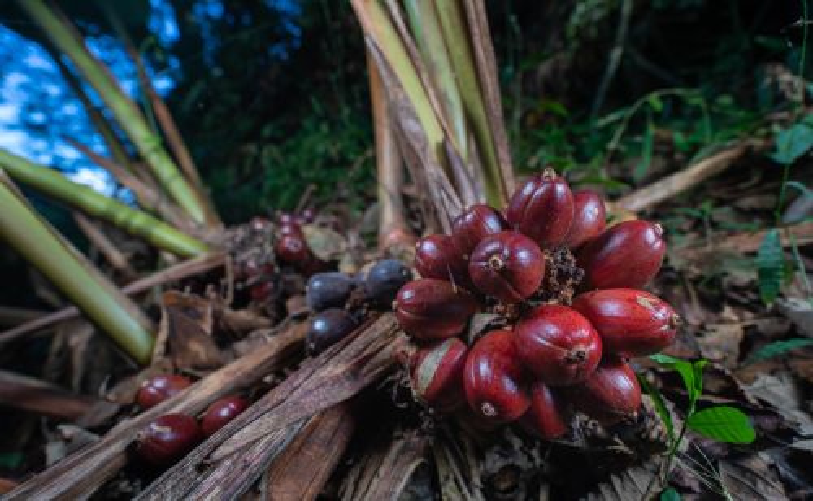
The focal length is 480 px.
* **the red fruit @ column 630, row 321 max extent:** 35 millimeters.
* **estimated depth of the cluster of berries @ column 535, row 309:** 168 millimeters.
* **measured depth of the dry brown leaf @ column 191, row 332:** 273 millimeters.
* **the red fruit @ column 630, row 321 physical width:** 22 millimeters.
* **the red fruit @ column 630, row 321 depth:** 155 millimeters.
* **the cluster of berries @ column 535, row 309 real width:** 90 millimeters.
